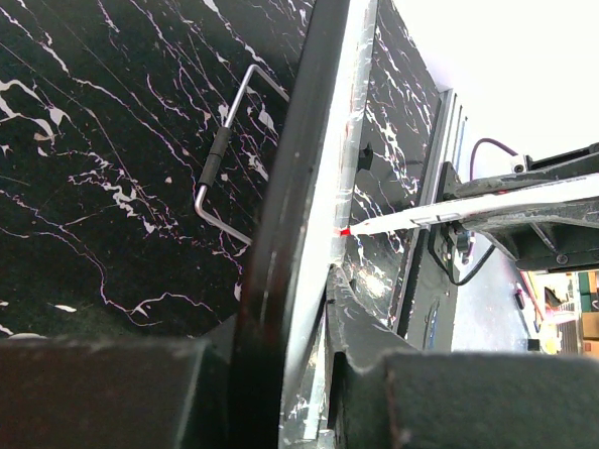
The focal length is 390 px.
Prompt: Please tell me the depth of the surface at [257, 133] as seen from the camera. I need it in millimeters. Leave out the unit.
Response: 344

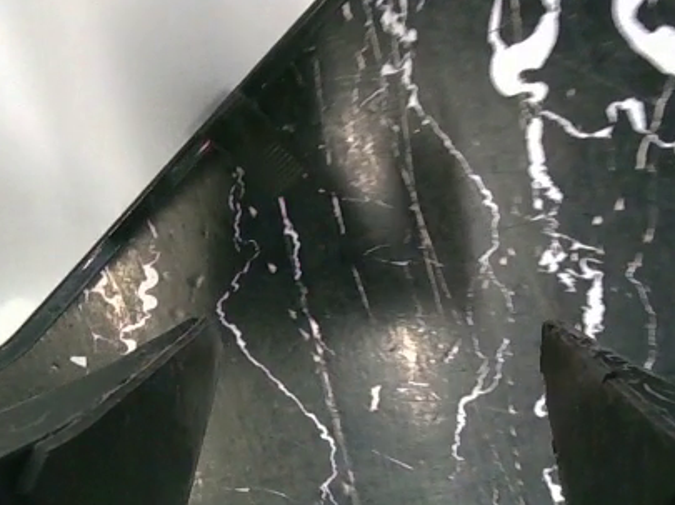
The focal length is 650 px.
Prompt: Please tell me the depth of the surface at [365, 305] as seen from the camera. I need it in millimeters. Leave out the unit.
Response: 195

